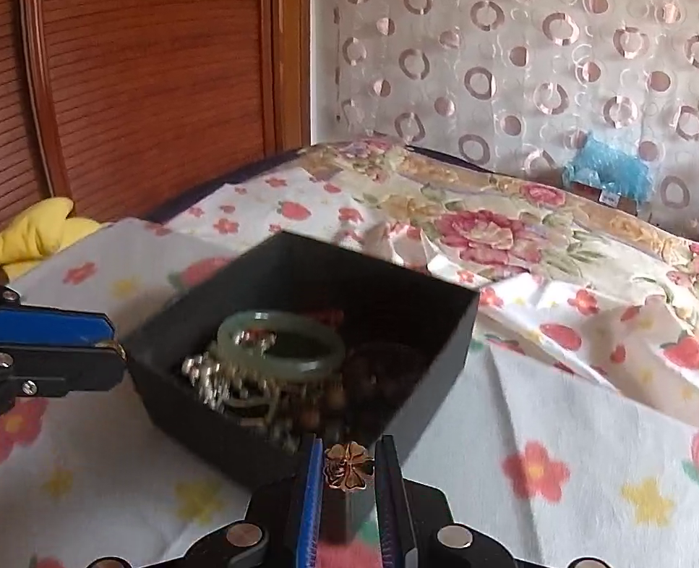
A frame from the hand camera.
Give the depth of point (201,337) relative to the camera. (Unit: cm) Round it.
Roughly 23 cm from the viewpoint.
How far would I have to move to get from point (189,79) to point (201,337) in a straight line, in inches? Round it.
It's about 39 in.
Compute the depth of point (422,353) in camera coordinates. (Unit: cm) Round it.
24 cm or so.
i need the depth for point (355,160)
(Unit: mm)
1290 mm or so.
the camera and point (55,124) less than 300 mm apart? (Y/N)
N
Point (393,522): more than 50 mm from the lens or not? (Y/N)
Y
